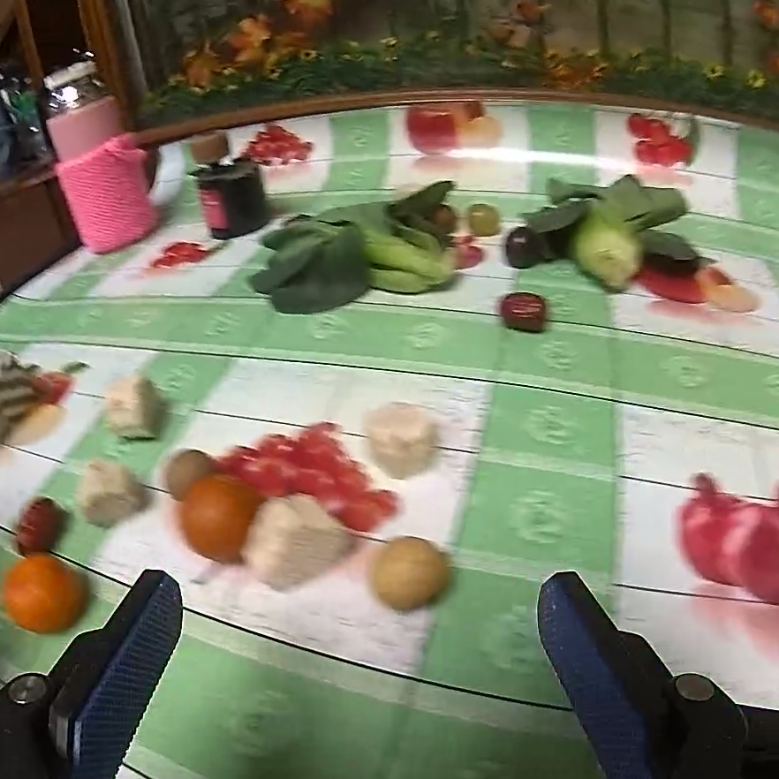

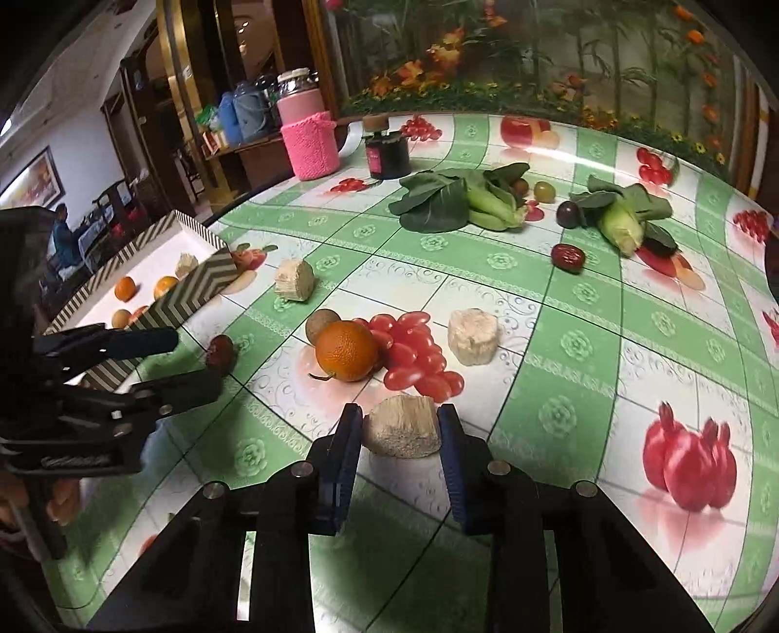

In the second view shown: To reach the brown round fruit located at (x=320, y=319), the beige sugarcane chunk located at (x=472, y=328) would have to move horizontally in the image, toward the left.
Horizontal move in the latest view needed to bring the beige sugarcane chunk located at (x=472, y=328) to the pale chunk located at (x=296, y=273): left.
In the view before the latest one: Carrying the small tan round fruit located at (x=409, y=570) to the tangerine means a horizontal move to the left in the frame.
